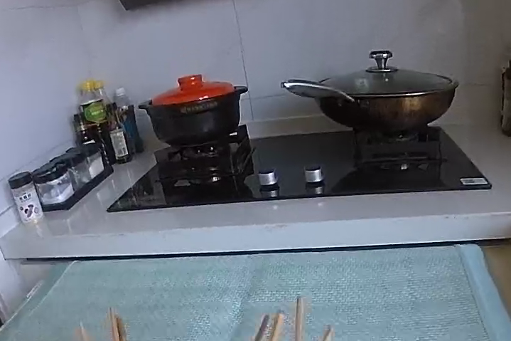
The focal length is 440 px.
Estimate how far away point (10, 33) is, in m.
0.87
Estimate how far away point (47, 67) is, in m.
1.03
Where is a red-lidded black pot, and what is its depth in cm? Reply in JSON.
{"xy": [198, 111], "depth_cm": 89.2}
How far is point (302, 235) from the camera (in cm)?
70.1
